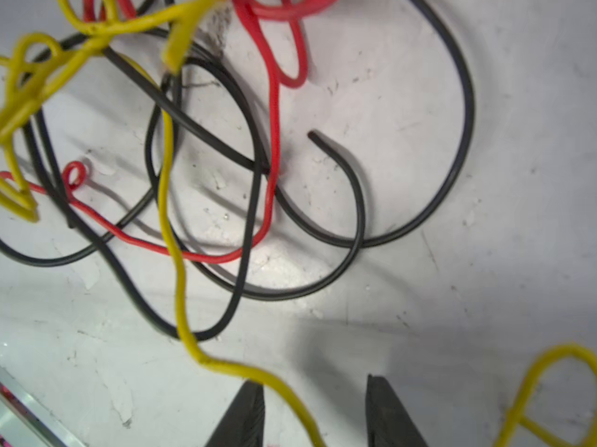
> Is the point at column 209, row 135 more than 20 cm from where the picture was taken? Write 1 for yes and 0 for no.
0
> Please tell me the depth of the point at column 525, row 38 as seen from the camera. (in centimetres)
approx. 8.0 cm
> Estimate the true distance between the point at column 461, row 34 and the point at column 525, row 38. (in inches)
approx. 0.6 in
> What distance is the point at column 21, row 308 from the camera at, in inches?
approx. 6.5 in
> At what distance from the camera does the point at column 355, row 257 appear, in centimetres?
approx. 10.1 cm
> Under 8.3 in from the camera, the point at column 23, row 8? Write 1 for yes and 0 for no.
1
